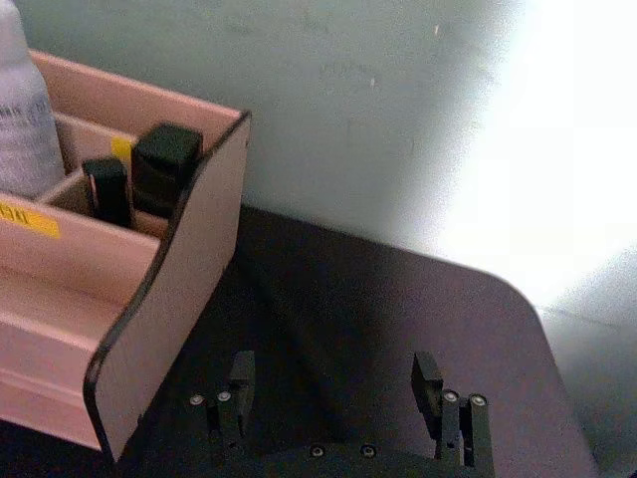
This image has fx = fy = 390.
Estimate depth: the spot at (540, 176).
14.6 inches
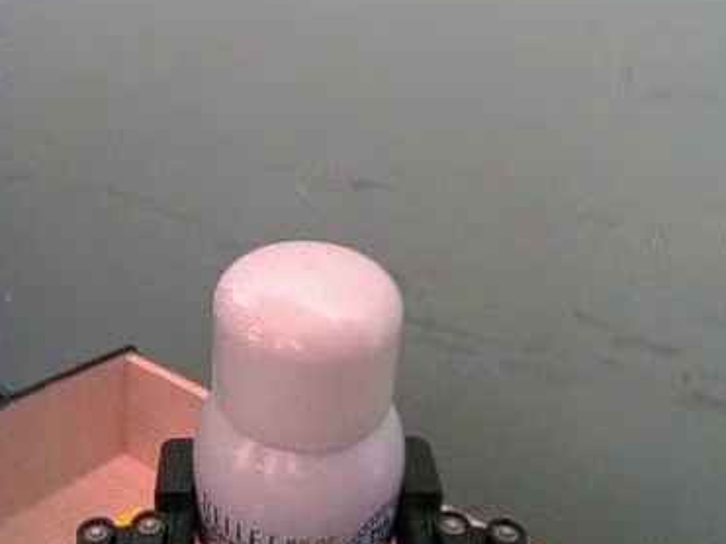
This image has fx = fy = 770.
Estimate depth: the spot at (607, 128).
12.0 inches
